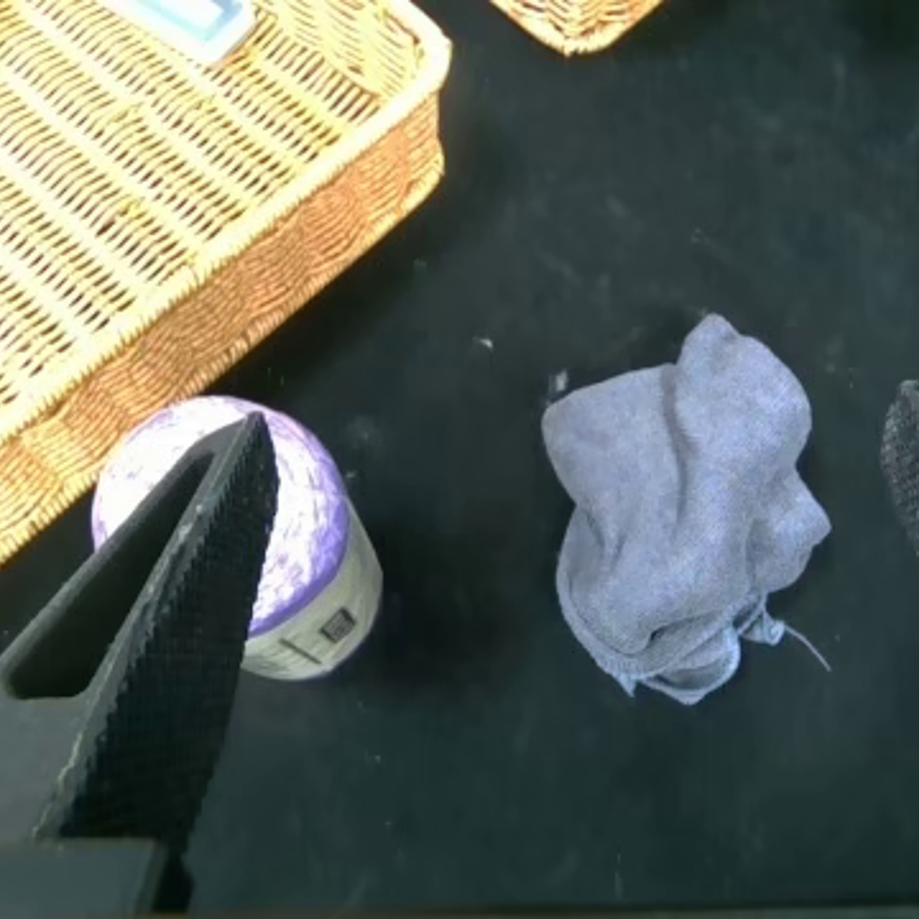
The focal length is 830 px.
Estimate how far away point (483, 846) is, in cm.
28.0
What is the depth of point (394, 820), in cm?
28.1
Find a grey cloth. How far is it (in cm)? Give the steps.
Pixel: (677, 437)
Opposite edges: (662, 366), (714, 689)
Size in the image = √((714 - 662)² + (689 - 366)²) = 327 px
Physical size ≈ 11.8 cm
Distance = focal length × physical size / size in the image = 830 × 11.8 / 327 = 30.0 cm
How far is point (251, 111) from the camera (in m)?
0.364
